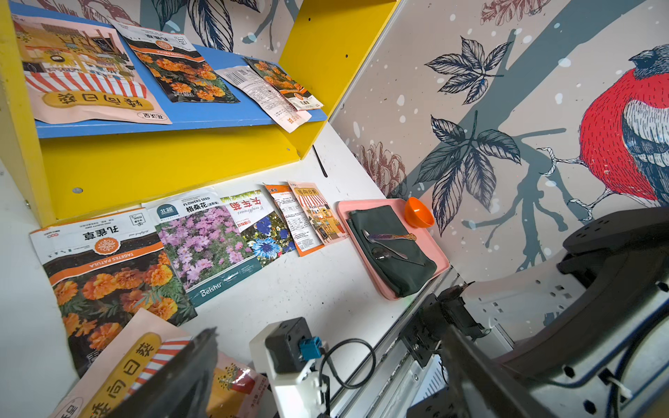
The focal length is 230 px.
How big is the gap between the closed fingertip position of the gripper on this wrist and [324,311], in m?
0.352

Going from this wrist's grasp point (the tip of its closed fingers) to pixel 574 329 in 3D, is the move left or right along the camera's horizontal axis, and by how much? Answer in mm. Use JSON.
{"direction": "right", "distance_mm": 218}

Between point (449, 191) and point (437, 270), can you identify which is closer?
point (437, 270)

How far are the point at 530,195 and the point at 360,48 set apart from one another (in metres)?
0.583

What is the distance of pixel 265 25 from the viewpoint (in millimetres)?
663

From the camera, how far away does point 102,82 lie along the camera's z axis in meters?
0.265

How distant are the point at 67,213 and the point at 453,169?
87.1cm

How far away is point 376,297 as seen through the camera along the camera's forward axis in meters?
0.516

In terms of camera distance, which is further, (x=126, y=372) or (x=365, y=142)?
(x=365, y=142)

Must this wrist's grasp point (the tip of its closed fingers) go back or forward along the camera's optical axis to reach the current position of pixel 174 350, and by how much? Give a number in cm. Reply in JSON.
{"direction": "forward", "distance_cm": 17.8}

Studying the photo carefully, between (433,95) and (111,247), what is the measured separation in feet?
2.831

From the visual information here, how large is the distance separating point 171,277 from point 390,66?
87.7cm

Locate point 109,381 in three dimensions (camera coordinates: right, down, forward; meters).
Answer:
(-0.220, 0.165, 0.234)

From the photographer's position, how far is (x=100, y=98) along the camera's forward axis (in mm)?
249

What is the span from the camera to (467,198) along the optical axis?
746mm

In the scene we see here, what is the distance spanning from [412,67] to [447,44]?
0.372ft

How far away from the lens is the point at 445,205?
79.1cm

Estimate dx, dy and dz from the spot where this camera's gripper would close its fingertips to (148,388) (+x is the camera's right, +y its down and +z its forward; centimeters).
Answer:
(-5.0, -0.2, -3.0)

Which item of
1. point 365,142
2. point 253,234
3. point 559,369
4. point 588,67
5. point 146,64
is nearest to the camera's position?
point 559,369

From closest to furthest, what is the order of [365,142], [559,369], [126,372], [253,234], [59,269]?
[559,369] < [126,372] < [59,269] < [253,234] < [365,142]

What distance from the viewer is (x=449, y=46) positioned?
0.717 m

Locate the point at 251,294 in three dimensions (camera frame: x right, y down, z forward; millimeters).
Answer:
(-123, 132, 368)

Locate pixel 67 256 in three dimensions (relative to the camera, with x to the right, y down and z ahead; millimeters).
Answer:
(-305, 58, 272)

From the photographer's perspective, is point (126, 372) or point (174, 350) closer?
point (126, 372)

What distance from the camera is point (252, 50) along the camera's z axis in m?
0.692

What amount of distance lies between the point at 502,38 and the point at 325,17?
19.27 inches

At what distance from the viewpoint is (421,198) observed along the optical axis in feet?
2.762
